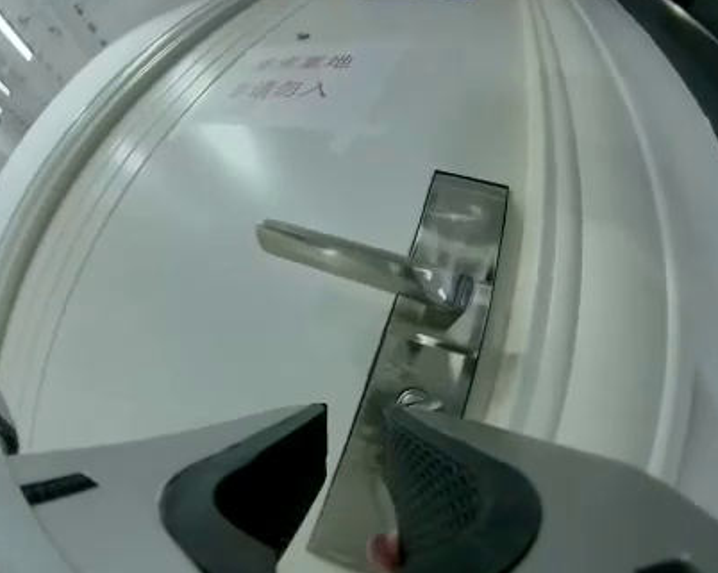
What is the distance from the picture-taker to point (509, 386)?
153mm

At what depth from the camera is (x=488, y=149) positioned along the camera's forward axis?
0.24 meters

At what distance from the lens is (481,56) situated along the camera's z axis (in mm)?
316

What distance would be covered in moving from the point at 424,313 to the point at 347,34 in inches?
21.57

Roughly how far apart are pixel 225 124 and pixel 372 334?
0.36 meters

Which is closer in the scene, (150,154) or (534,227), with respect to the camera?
(534,227)

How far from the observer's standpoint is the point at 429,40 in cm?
35.3

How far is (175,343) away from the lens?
216 millimetres

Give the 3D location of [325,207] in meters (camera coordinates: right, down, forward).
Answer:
(-0.031, -0.073, 0.243)

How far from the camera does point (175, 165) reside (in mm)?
316

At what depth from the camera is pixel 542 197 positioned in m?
0.18

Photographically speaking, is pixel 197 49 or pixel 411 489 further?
pixel 197 49

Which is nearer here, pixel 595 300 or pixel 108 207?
pixel 595 300

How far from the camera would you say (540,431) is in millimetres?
130

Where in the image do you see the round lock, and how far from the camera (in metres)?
(411, 398), 0.169 metres

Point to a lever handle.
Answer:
[343, 256]

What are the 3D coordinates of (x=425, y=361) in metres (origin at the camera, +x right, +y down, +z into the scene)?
(0.045, 0.050, 0.176)

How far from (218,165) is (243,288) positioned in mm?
183

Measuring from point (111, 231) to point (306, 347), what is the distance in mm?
341

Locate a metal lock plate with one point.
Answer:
(454,266)
